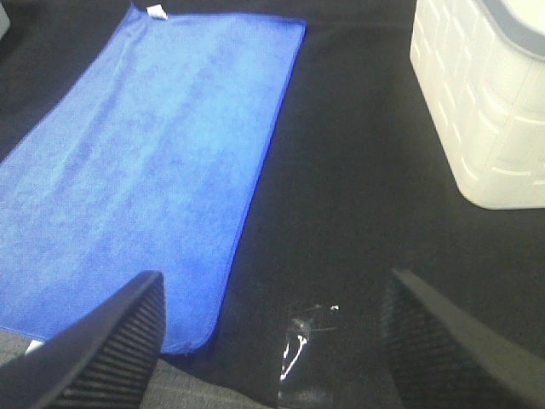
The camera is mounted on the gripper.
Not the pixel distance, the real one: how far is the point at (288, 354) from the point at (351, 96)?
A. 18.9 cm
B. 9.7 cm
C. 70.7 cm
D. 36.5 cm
D. 36.5 cm
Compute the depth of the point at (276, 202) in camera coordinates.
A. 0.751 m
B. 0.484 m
B. 0.484 m
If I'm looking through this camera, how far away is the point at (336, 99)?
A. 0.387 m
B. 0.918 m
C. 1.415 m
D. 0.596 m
D. 0.596 m
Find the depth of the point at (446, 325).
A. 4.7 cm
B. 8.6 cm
B. 8.6 cm
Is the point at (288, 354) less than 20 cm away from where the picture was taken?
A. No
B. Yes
A. No
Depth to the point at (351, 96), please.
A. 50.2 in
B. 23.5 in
B. 23.5 in
